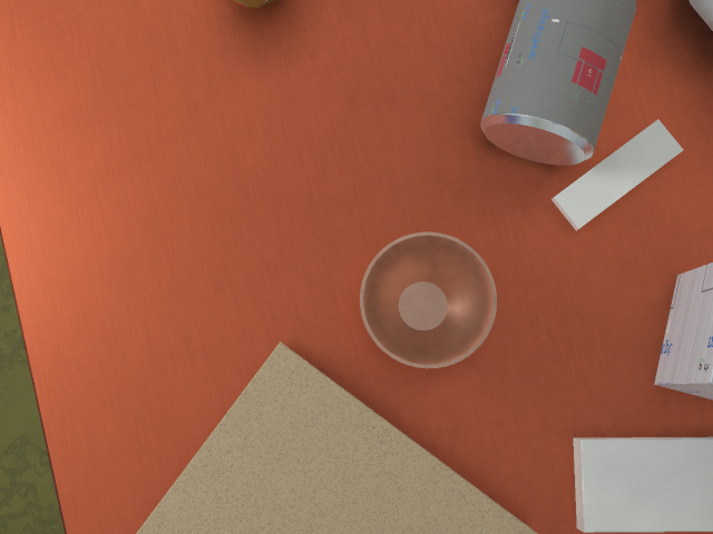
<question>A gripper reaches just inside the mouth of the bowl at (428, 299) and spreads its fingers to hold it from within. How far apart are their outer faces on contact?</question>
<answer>0.081 metres</answer>
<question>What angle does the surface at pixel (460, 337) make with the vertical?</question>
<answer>35°</answer>
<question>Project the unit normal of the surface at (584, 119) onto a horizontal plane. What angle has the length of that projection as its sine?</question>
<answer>35°</answer>
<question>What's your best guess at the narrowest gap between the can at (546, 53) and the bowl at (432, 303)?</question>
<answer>0.075 metres</answer>
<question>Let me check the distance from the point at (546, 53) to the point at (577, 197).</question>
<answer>0.104 metres</answer>
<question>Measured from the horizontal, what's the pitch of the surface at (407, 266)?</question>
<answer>49°</answer>
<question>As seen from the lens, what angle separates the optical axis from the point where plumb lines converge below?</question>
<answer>8°</answer>
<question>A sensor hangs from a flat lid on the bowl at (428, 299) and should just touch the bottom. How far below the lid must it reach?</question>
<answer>0.042 metres</answer>
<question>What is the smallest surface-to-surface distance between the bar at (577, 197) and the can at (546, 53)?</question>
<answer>0.014 metres</answer>
